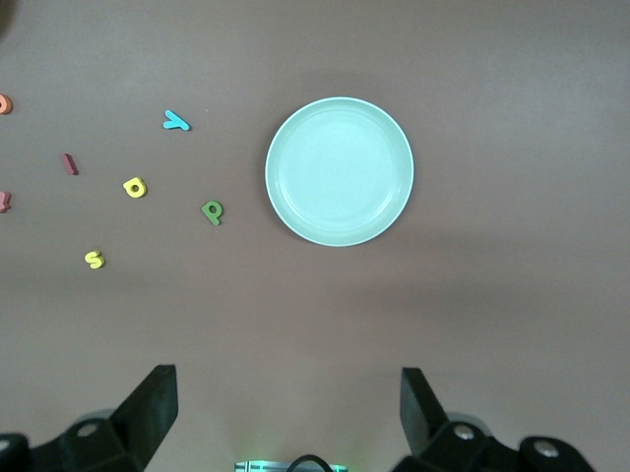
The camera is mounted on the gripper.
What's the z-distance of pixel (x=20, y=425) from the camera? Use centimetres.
62.0 centimetres.

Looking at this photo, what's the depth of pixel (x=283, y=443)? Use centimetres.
I'd say 64.7 centimetres.

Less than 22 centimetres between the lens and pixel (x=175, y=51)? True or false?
false

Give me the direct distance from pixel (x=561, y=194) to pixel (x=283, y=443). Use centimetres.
Looks like 59.5 centimetres.

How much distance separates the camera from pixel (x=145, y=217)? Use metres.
I'd estimate 0.541 metres.

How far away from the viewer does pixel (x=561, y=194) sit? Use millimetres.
About 550 millimetres.

